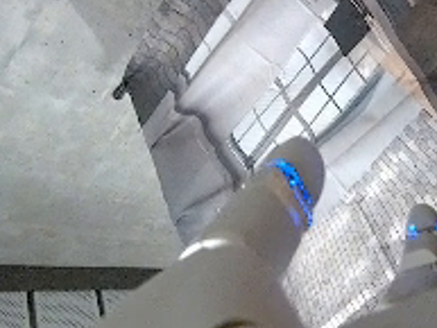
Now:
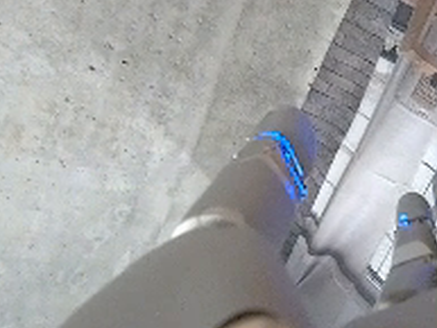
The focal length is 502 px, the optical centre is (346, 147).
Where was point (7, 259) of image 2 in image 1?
out of view
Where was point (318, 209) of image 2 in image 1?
[191, 68]
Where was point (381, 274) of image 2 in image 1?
[241, 144]
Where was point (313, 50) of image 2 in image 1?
out of view
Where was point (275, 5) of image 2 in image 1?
out of view
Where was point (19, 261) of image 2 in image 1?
out of view
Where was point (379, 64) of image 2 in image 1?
out of view
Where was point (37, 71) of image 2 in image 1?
out of view
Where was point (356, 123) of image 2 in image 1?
out of view
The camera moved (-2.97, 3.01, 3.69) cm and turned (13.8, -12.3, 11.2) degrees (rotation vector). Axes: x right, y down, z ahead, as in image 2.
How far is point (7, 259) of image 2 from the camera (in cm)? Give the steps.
Same point in image 1: out of view, so can't triangulate
Depth by eye ≈ 96.3 cm
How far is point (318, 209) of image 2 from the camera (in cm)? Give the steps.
Same point in image 1: (191, 68)
Lens distortion: small, but non-square pixels can throw off triangulation
Depth by eye ≈ 98.1 cm
